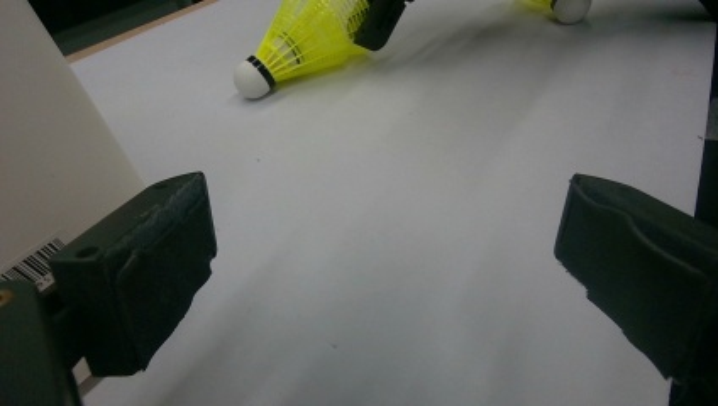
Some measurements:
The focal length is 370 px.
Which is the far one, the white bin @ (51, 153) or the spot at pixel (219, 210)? The spot at pixel (219, 210).
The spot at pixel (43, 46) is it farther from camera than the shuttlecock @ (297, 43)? No.
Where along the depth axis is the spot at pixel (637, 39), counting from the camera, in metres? About 0.29 metres.
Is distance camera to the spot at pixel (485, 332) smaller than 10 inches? Yes.
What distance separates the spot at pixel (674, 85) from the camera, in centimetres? About 23 centimetres.
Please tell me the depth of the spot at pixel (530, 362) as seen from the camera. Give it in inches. About 5 inches.
